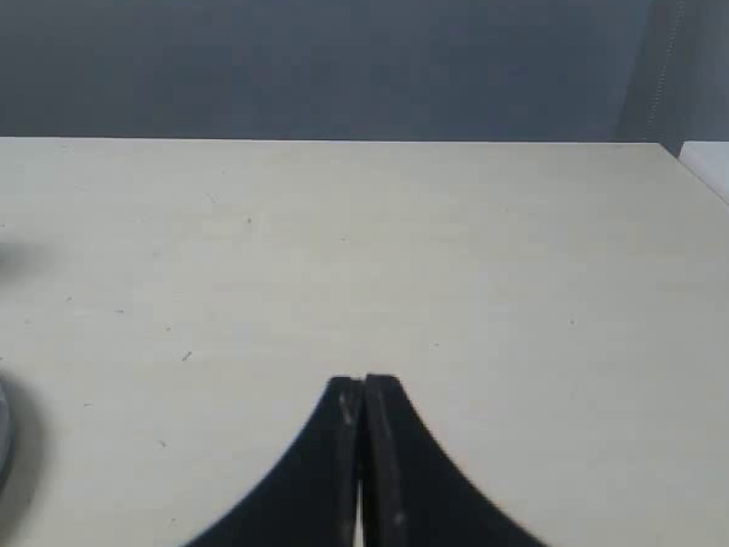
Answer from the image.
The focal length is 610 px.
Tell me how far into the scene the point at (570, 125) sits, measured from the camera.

Approx. 34.3 in.

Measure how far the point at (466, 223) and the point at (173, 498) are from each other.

Approx. 13.0 in.

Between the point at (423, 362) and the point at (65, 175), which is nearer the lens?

The point at (423, 362).

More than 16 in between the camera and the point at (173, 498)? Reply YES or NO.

NO.

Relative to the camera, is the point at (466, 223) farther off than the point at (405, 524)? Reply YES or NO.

YES.

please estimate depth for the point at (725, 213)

Approx. 21.7 in.

